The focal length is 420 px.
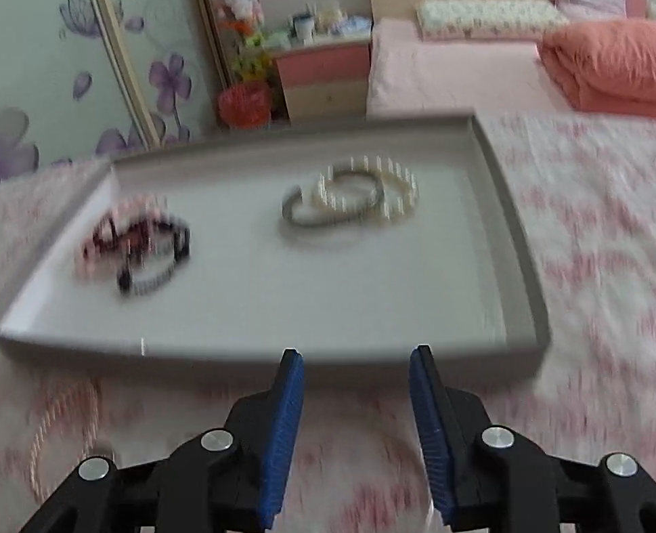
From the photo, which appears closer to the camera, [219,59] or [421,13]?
[421,13]

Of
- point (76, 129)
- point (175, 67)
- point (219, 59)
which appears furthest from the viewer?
point (219, 59)

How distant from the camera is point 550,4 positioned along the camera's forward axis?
1.44 meters

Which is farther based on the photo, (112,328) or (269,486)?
(112,328)

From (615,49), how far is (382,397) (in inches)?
42.58

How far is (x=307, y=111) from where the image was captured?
1.92 meters

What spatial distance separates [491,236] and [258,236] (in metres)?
0.14

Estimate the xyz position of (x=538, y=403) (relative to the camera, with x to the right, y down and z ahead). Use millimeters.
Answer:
(88, 59, 154)

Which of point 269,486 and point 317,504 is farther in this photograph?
point 317,504

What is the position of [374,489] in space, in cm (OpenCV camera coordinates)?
(1.7, 8.6, 14.5)

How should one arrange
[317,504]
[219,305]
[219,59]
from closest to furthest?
[317,504]
[219,305]
[219,59]

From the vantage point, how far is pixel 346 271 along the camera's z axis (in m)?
0.23

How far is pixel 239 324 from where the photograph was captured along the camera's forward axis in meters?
0.22

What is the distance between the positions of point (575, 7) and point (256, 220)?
1.99 meters

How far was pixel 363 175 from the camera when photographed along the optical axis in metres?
0.28

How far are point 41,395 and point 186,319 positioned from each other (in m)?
0.11

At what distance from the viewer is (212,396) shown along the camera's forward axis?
187 millimetres

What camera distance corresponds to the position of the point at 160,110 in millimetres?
1599

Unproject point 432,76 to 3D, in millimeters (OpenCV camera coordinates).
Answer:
(327, -606, 1203)

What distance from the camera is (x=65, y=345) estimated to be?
18.1cm

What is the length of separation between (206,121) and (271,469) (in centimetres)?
217.6

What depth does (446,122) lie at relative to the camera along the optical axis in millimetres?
287

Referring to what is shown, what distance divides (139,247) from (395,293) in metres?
0.17
